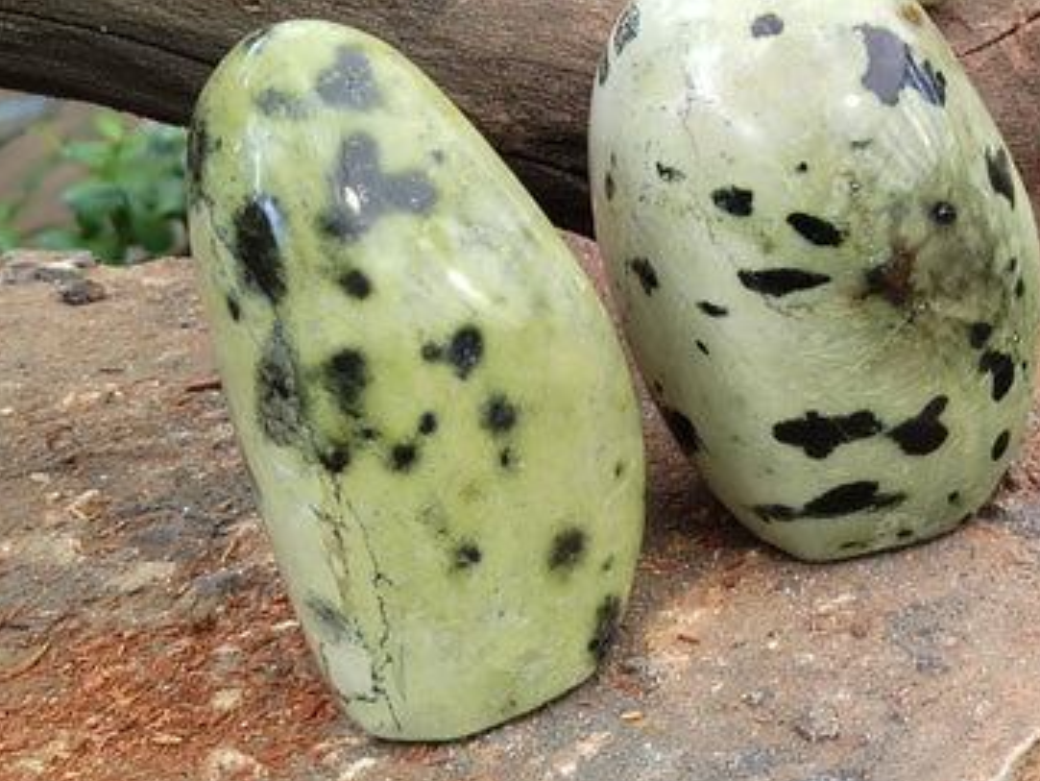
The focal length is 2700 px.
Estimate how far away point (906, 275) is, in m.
0.477
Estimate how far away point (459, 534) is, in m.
0.451
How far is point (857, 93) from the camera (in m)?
0.472
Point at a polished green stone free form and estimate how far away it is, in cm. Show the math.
Position in the image: (413, 384)
Endpoints: (292, 27), (517, 713)
Apparent span = √((517 - 292)² + (713 - 27)²) = 722 px
True span ≈ 12.0 cm
Distance = focal length × true span / apparent span = 2700 × 12.0 / 722 = 44.9 cm
